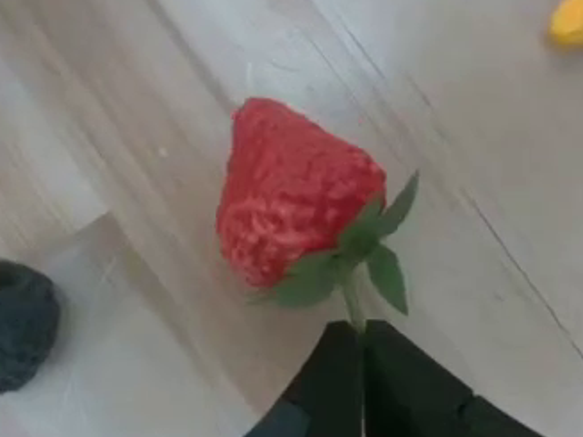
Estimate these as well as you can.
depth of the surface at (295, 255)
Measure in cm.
~10.8 centimetres.
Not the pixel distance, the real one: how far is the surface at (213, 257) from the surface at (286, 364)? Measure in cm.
~2.8 centimetres.
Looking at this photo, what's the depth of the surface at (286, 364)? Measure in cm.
~12.4 centimetres.
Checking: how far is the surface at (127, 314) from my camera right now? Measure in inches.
~4.9 inches.
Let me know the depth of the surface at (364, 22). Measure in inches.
~4.9 inches.
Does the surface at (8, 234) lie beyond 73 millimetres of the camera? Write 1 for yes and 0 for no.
1
